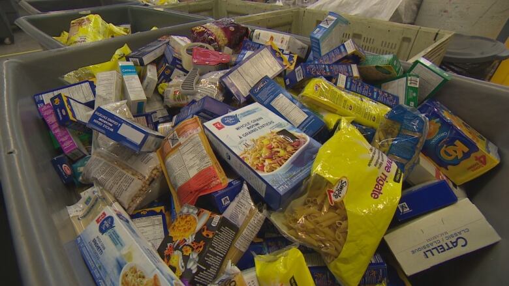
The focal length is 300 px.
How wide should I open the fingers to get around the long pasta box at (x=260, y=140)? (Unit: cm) 14.0 cm.
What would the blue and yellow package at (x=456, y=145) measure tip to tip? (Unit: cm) 19.9 cm.
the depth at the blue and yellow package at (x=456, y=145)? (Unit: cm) 62.6 cm.
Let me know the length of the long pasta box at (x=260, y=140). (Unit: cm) 20.9 cm.
